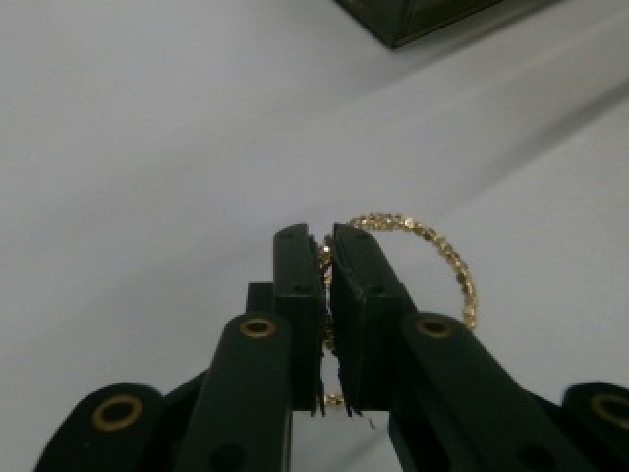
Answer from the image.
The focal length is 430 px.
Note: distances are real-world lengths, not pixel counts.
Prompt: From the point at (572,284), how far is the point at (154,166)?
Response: around 6.7 in

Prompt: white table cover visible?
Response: yes

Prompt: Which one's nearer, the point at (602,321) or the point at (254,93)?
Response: the point at (602,321)

